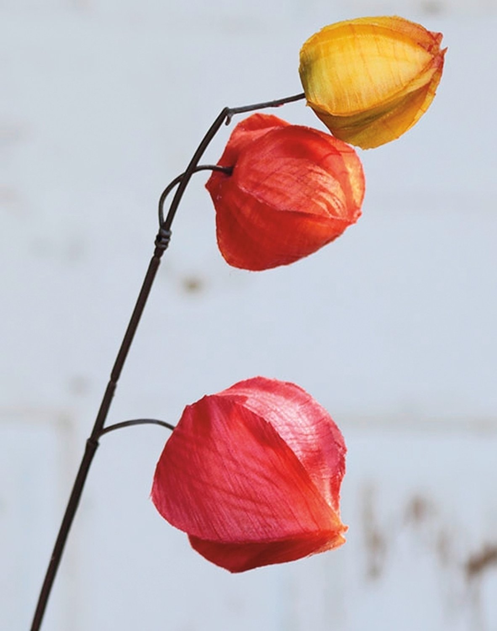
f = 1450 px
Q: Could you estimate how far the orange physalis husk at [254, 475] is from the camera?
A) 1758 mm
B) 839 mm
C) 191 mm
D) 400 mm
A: D
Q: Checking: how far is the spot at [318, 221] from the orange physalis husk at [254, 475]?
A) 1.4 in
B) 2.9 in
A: B
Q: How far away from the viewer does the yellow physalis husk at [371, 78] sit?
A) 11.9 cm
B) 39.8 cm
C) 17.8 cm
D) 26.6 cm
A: B
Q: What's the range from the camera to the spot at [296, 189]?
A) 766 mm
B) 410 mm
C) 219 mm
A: B
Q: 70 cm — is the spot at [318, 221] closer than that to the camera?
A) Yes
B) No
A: A
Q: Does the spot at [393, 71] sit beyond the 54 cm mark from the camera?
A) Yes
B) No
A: B
